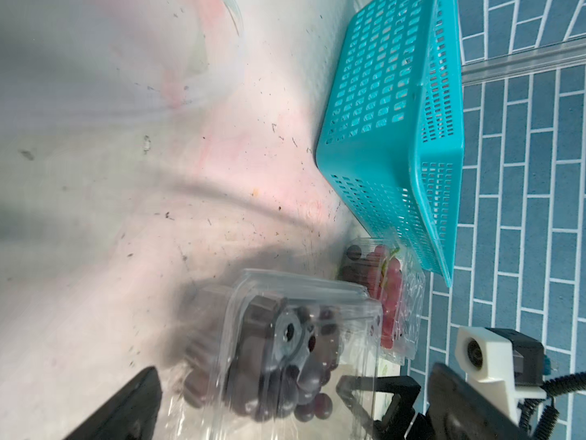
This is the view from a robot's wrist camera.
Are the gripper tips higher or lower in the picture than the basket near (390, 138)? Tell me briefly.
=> The gripper tips are lower in the picture.
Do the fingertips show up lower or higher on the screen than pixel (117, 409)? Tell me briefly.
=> In the frame, the fingertips appear higher than pixel (117, 409).
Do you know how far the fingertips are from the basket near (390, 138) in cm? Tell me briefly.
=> approx 16.8 centimetres
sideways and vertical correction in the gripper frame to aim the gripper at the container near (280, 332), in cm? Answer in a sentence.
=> You'd move 0.8 centimetres to the left and 3.7 centimetres down.
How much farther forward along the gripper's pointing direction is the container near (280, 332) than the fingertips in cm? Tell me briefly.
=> 4.5 centimetres or so.
